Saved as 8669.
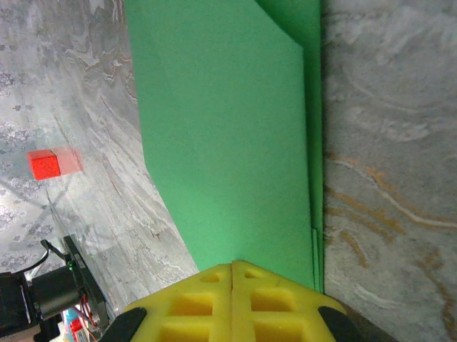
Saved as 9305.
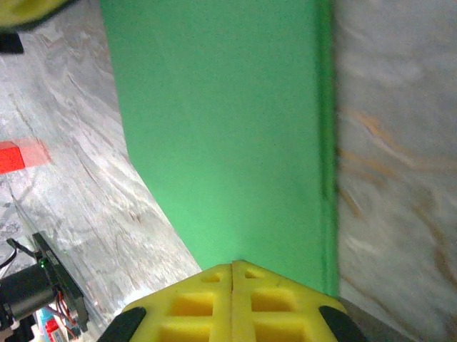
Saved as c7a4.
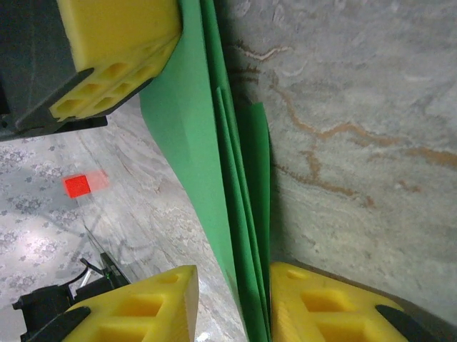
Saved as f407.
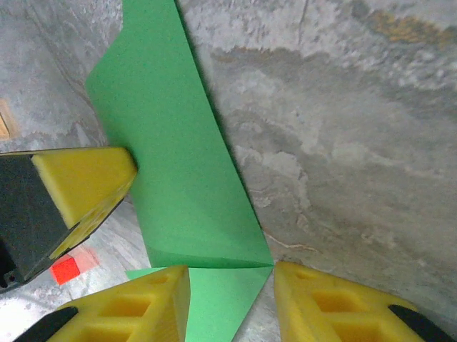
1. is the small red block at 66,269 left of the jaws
Yes
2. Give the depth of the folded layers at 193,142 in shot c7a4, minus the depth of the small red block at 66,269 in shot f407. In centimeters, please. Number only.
-30.1
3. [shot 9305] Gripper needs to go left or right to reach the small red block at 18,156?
left
